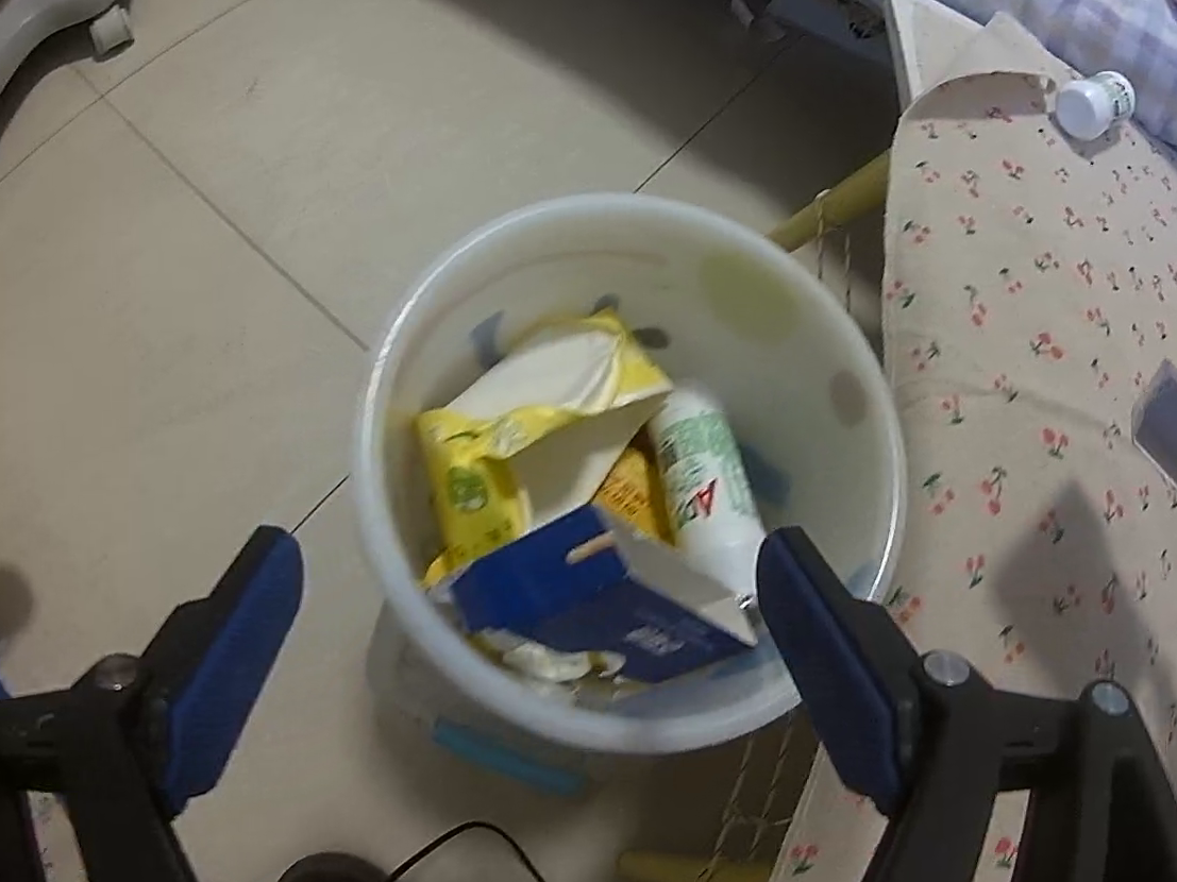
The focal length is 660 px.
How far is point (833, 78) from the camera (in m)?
0.74
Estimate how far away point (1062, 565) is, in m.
0.17
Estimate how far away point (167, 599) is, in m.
0.43
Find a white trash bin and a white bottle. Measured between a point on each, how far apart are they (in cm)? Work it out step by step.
White trash bin: at (727, 312), depth ≈ 25.8 cm
White bottle: at (710, 499), depth ≈ 24.9 cm
Offset in the image plane ≈ 7.5 cm
Depth offset = 25.8 − 24.9 = 0.9 cm
Distance = √(offset in the image plane² + depth offset²) = √(7.5² + 0.9²) = 7.6 cm
